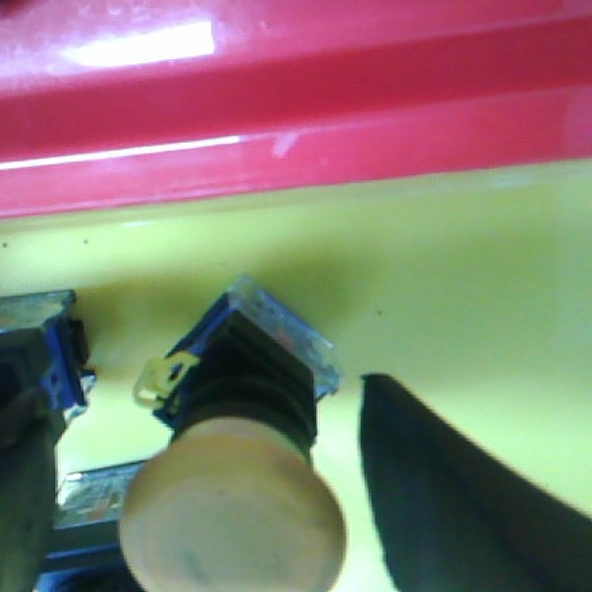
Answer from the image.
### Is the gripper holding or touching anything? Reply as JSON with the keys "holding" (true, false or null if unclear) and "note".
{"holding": null, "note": "The round-capped part is between the dark fingers, with a visible gap on its right side, but contact can't be confirmed."}

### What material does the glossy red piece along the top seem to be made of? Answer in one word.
Plastic

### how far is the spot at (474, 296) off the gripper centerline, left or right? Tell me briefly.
Roughly 66 millimetres to the right for the spot at (474, 296).

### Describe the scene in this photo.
A close-up shows a part with a round, pale yellowish cap on a black neck and a blue and clear base, over a yellow-green surface. Similar blue and black parts sit at the left, and a glossy red strip runs across the top. Dark gripper fingers reach in from the lower left and lower right.

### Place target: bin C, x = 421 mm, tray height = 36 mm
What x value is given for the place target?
The x value for the place target is 421 mm.

